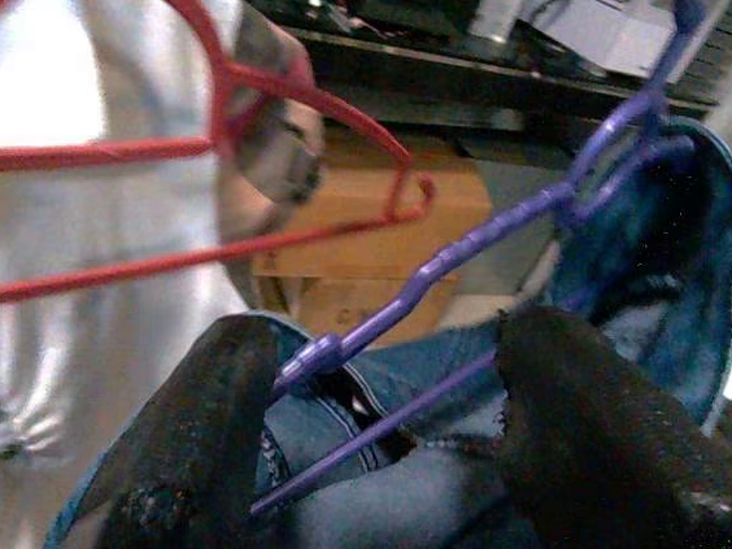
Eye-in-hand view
The camera sees the surface at (230,329) at a depth of three inches.
Between the surface at (563,42) and the surface at (78,405), the distance is thirty-eight inches.
The z-distance from the camera to the surface at (563,42) is thirty-seven inches.
Depth-wise, of the surface at (78,405) and the surface at (657,470), the nearer is the surface at (657,470).
Judging by eye, the surface at (123,40) is eight inches from the camera.
distance from the surface at (123,40) to the surface at (175,470) is roughly eight inches
